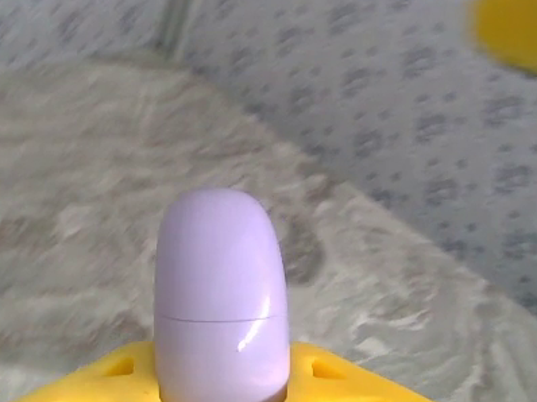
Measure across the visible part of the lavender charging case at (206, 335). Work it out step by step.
Real span ~ 1.9 cm
Opposite edges: (154, 335), (289, 335)
Span in pixels = 289 - 154 = 135 px
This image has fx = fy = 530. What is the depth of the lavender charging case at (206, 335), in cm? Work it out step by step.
Distance = focal length * real span / span in pixels = 530 * 1.9 / 135 = 7.5 cm
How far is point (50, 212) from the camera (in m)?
0.47
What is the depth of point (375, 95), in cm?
71.3
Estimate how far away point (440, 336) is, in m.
0.52
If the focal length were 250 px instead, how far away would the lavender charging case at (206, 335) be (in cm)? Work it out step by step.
Distance = focal length * real span / span in pixels = 250 * 1.9 / 135 = 3.5 cm
